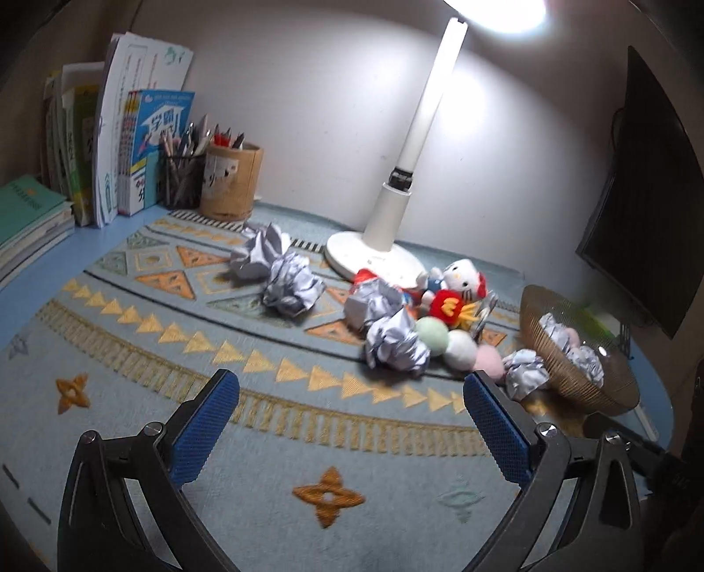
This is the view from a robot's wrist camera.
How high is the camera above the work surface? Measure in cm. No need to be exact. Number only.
18
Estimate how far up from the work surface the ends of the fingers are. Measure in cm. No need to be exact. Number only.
8
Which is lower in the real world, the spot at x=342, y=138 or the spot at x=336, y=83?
spot at x=342, y=138
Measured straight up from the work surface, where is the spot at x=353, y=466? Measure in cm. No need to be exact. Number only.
0
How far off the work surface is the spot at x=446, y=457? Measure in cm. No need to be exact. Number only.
0
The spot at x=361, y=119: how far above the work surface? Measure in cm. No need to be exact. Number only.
21
